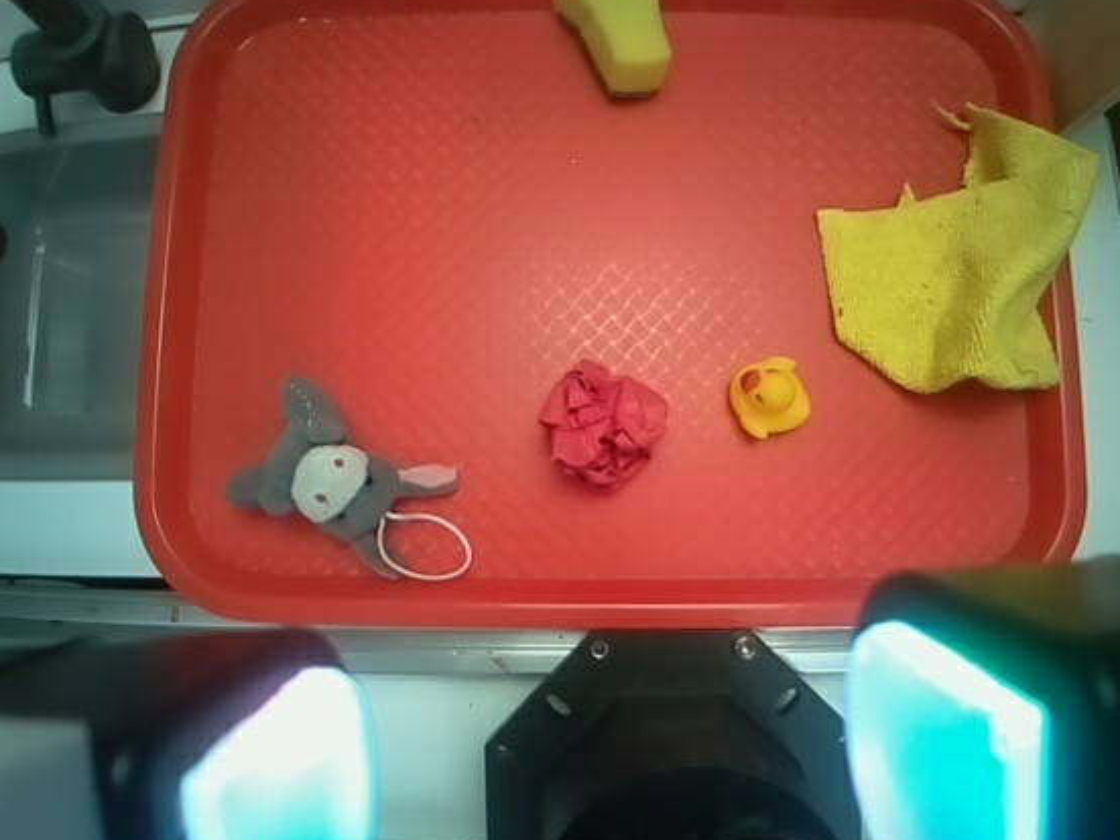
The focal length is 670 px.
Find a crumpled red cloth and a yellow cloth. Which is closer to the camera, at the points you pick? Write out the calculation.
Crumpled red cloth: pixel (600, 424), depth ≈ 26.6 cm
Yellow cloth: pixel (948, 263), depth ≈ 29.5 cm
Depths: 26.6 < 29.5
Answer: crumpled red cloth
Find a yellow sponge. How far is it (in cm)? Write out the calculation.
Position in the image: (612, 19)
Edges: (579, 36), (663, 22)
Size in the image = sqrt((663 - 579)^2 + (36 - 22)^2) = 85 px
Actual size ≈ 4.0 cm
Distance from the camera = focal length * actual size / size in the image = 670 * 4.0 / 85 = 31.5 cm
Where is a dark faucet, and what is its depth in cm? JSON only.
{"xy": [70, 41], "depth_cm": 28.3}
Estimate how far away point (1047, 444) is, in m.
0.30
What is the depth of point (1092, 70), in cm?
28.4
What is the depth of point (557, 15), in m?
0.33
